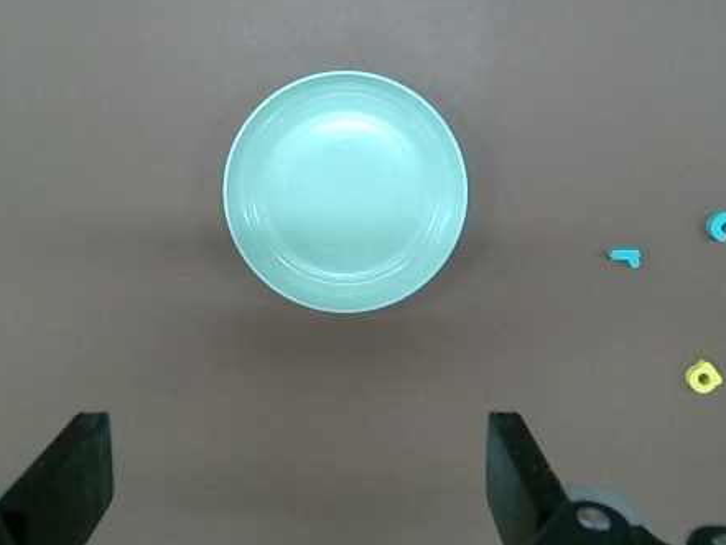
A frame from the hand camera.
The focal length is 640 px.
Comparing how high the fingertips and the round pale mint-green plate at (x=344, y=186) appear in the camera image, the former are lower.
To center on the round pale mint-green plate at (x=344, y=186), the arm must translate right.
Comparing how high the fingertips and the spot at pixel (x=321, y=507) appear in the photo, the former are higher.
